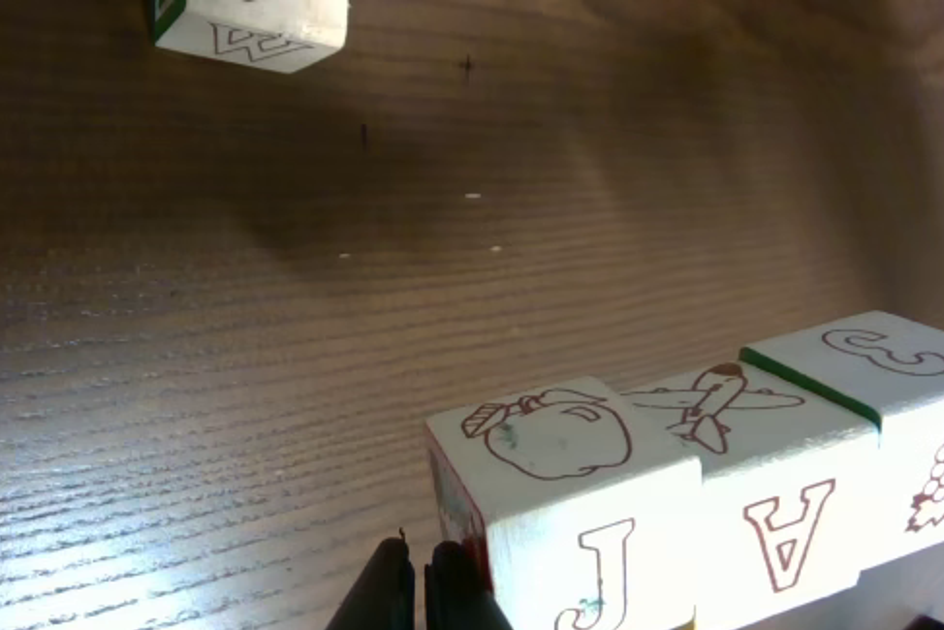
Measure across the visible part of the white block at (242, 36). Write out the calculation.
Real size ≈ 3.8 cm
Endpoints: (154, 36), (346, 36)
Size in pixels = 346 − 154 = 192 px
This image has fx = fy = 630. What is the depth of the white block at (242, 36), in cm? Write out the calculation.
Distance from the camera = focal length × real size ÷ size in pixels = 630 × 3.8 ÷ 192 = 12.5 cm
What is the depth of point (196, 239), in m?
0.141
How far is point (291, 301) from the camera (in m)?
0.156
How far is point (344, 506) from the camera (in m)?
0.175
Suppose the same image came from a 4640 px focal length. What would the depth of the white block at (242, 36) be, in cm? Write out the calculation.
Distance from the camera = focal length × real size ÷ size in pixels = 4640 × 3.8 ÷ 192 = 91.8 cm
